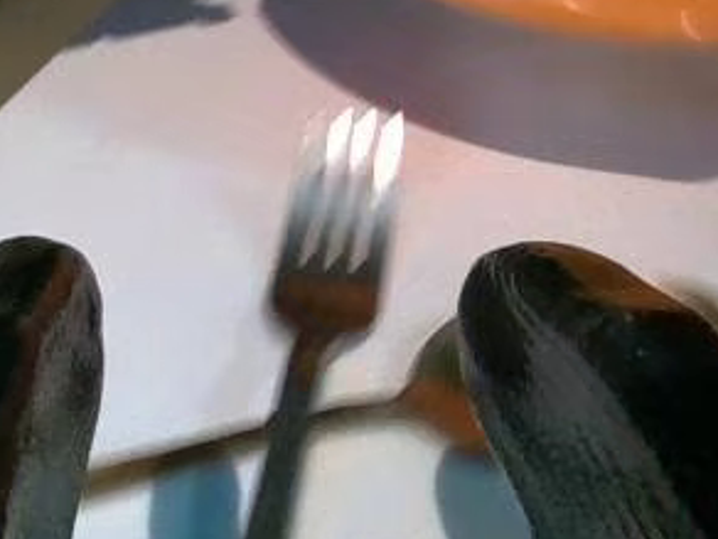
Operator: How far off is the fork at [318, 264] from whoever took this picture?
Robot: approx. 22.6 cm
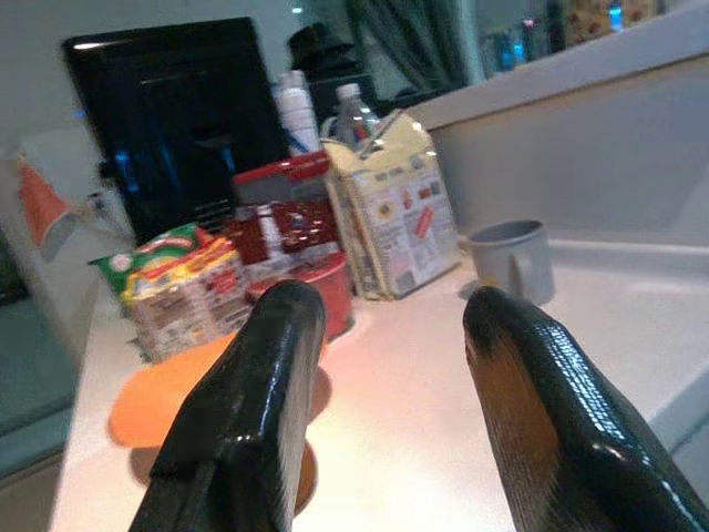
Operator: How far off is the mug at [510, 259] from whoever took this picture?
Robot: approx. 44.8 cm
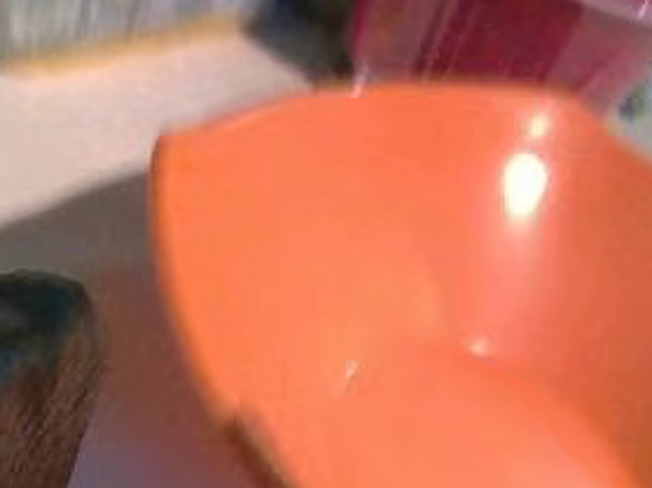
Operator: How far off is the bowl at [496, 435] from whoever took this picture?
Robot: approx. 24.2 cm
